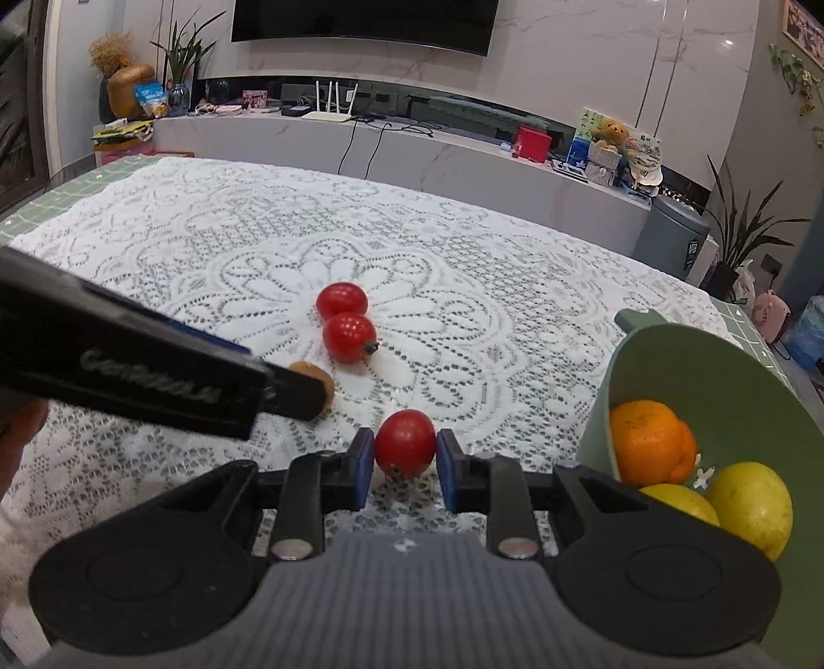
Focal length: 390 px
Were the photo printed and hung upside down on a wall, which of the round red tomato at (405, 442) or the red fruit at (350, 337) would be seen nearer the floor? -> the red fruit
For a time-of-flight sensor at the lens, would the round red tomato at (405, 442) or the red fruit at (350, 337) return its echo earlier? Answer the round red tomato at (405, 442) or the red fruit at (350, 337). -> the round red tomato
